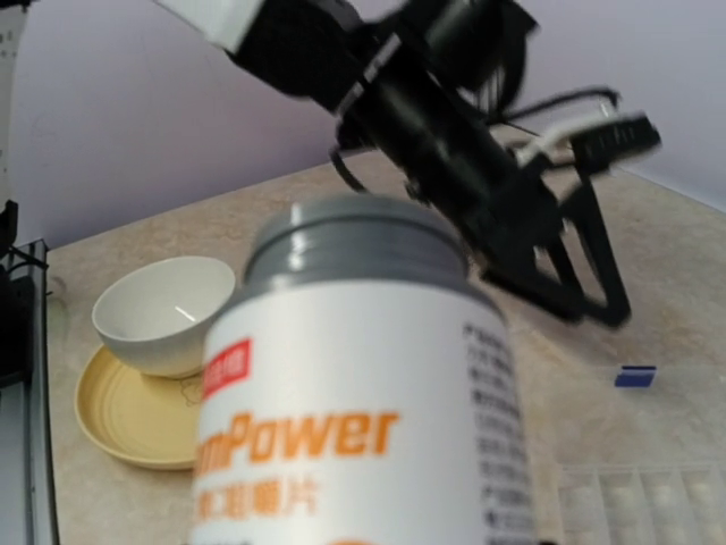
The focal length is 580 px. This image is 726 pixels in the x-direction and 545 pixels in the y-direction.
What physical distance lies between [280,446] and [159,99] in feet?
2.484

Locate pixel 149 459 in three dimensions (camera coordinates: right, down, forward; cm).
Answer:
(-13.5, 12.1, 35.5)

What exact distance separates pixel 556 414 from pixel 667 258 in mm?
247

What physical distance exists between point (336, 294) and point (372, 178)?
702mm

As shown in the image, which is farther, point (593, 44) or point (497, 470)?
point (593, 44)

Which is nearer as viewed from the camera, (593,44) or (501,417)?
(501,417)

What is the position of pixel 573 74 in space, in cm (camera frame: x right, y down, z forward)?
(31.1, -28.6, 78.0)

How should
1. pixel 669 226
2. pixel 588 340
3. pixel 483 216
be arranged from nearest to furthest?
pixel 483 216 < pixel 588 340 < pixel 669 226

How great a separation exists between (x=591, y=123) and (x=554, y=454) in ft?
0.690

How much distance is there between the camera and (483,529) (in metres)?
0.064

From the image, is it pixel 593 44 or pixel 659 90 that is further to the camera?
pixel 593 44

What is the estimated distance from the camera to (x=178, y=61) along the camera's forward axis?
28.43 inches

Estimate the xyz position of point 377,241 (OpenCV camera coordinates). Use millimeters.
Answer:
(3, -5, 87)

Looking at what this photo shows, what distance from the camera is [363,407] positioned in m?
0.067

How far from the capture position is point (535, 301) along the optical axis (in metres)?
0.387

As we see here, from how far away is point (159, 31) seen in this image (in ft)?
2.274

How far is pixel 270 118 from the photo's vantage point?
817 millimetres

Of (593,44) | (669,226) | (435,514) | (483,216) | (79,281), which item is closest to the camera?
(435,514)

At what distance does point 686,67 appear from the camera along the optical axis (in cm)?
60.7

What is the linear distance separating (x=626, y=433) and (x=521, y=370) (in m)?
0.093

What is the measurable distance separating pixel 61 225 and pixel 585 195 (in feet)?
2.295

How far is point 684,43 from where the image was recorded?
1.962 ft

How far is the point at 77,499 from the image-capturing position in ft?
1.186
